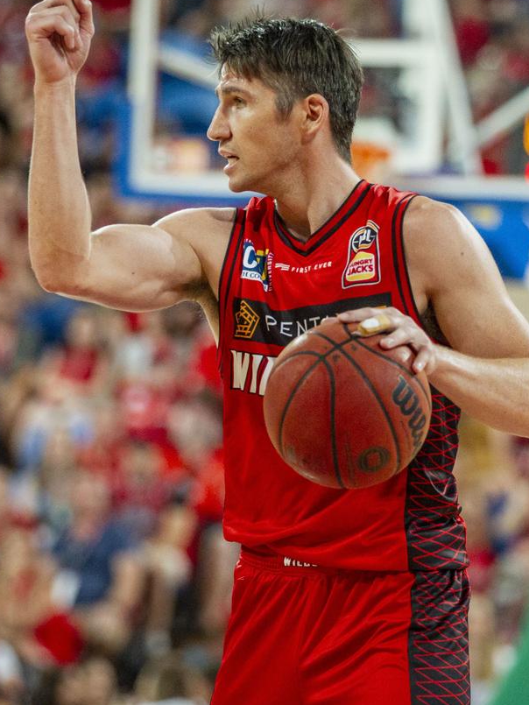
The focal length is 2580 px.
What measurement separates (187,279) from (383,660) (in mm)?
1408

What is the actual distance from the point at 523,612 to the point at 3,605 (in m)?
3.27

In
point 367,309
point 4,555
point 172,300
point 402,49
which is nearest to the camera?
point 367,309

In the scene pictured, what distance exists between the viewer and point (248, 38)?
6.69m

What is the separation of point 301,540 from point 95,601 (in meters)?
10.1

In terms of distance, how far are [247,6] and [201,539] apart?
338cm

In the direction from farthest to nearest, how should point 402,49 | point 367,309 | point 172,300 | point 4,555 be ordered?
1. point 4,555
2. point 402,49
3. point 172,300
4. point 367,309

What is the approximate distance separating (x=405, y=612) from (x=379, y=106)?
26.5 feet

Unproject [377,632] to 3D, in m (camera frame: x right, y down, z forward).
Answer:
(0.26, 0.65, 6.00)

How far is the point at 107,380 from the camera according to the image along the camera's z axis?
1940 centimetres

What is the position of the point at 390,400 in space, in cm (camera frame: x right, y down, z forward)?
(26, 10, 539)

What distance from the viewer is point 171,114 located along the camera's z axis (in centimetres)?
1419

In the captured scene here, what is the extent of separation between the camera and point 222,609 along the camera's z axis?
15.5 meters

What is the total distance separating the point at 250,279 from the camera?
666 centimetres

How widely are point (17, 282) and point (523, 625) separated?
303 inches

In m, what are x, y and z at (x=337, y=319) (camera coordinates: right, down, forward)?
(0.15, -0.07, 5.45)

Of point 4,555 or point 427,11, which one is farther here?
point 4,555

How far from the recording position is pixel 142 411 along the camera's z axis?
18.8 metres

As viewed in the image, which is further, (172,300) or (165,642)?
(165,642)

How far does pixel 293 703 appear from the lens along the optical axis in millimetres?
6122

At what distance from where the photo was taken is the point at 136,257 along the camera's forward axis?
6.62m

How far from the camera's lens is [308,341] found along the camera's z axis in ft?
18.3

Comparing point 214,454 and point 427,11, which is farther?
point 214,454
